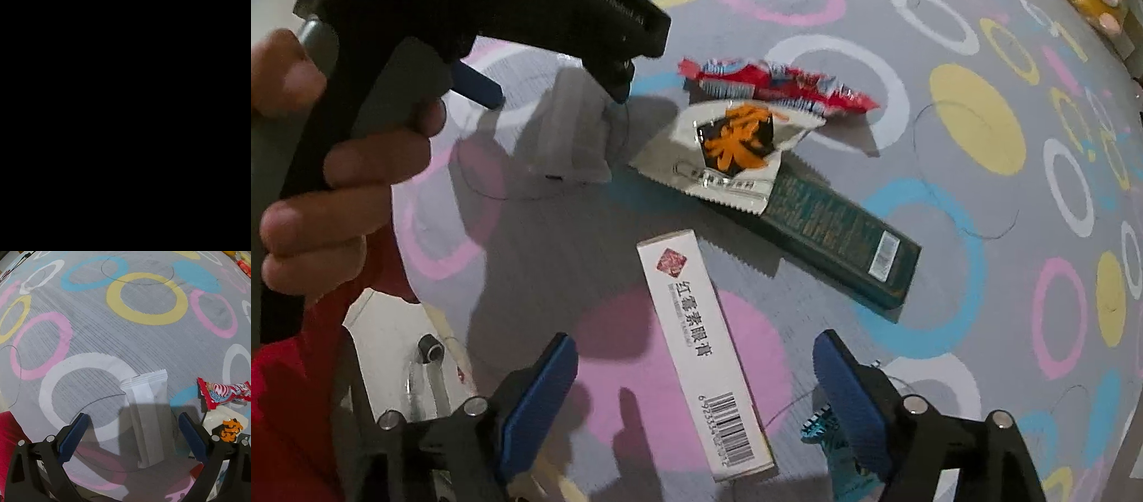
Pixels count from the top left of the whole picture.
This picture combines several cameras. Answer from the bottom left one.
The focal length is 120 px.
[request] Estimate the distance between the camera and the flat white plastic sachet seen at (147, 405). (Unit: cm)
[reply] 12
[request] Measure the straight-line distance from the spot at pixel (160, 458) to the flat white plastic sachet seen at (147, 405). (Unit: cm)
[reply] 7
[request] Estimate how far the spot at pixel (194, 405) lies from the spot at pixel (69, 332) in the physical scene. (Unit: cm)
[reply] 17
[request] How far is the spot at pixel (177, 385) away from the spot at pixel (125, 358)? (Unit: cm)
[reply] 6
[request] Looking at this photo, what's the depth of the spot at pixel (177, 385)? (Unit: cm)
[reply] 12
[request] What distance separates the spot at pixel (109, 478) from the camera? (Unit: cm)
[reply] 11
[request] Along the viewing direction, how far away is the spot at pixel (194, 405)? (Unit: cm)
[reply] 12
